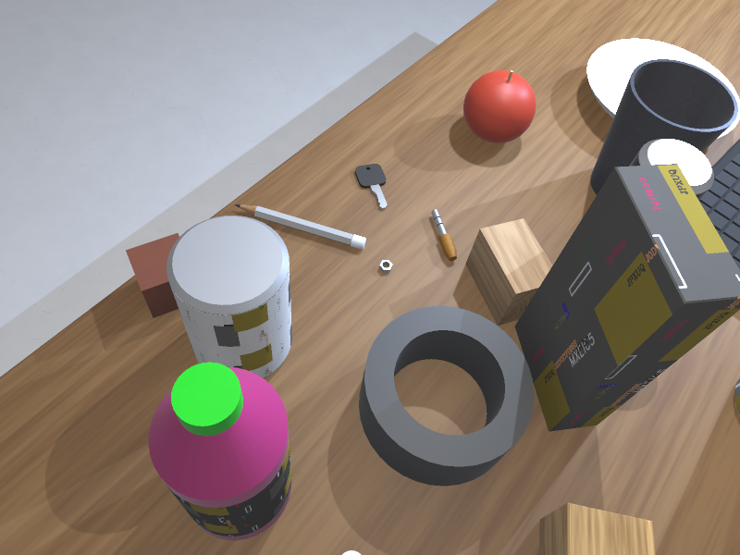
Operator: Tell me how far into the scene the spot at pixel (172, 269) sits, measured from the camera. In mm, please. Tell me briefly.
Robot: Depth: 352 mm.
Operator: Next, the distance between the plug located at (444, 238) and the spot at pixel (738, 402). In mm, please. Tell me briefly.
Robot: Close to 262 mm.
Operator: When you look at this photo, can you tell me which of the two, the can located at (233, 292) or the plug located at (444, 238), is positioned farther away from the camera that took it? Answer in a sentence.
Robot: I think the plug.
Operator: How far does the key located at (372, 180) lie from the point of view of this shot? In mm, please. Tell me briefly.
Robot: 549 mm.
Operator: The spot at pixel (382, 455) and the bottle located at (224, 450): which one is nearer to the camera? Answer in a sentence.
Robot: The bottle located at (224, 450) is closer.
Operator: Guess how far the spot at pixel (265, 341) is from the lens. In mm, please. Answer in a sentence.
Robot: The depth is 389 mm.
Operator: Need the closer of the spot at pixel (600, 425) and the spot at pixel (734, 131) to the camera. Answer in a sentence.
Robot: The closer one is the spot at pixel (600, 425).
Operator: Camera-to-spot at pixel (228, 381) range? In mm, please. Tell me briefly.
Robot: Roughly 264 mm.
